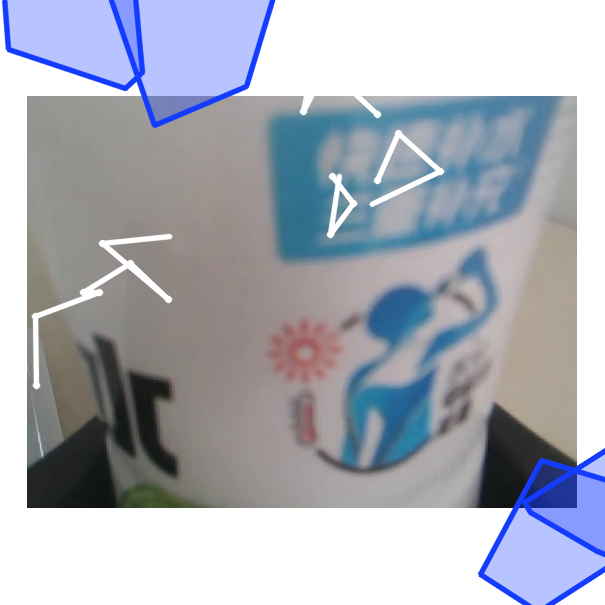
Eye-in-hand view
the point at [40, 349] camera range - 21.6cm.
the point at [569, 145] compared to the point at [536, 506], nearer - The point at [536, 506].
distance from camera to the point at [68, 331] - 23.1cm.
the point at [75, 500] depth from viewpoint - 7.4cm.
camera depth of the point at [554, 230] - 34.1cm.
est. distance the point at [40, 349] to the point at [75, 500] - 16.0cm.
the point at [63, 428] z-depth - 18.6cm.
